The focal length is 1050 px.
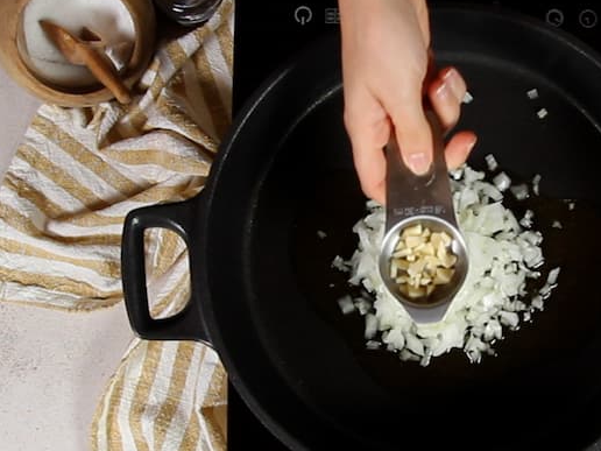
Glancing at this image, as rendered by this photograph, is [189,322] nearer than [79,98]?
Yes

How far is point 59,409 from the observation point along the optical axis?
1.02 m

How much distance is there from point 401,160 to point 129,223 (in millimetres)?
214

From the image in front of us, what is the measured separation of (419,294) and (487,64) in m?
0.22

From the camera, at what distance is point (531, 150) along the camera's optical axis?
2.83 feet

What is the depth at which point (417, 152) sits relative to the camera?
672 mm

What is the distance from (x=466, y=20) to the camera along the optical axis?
0.83m

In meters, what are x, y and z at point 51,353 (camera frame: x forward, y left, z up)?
(1.03, 0.23, -0.12)

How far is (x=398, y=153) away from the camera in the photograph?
0.70 metres

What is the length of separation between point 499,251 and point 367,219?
0.36ft

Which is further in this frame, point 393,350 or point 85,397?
point 85,397

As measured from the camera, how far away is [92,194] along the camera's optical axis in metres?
1.01

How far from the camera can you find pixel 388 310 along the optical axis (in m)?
0.84

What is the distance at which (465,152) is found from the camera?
0.80 meters

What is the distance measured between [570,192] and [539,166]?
34 mm

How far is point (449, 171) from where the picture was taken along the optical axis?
0.81 m

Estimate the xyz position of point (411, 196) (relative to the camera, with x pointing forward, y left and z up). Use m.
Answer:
(0.71, -0.08, 0.02)

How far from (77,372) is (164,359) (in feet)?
0.34

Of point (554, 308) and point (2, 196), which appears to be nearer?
point (554, 308)

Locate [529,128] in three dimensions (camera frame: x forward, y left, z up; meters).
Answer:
(0.86, -0.19, 0.08)
